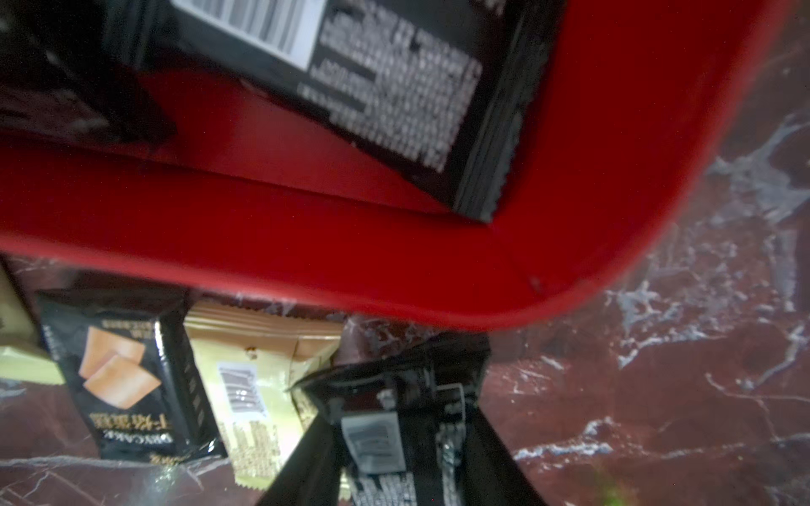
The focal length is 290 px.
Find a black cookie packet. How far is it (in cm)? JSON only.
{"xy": [116, 340], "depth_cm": 9.8}
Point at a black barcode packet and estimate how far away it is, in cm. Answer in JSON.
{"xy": [417, 76], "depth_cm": 6.1}
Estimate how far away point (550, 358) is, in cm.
11.0
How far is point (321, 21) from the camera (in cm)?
5.5
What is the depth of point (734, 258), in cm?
9.3
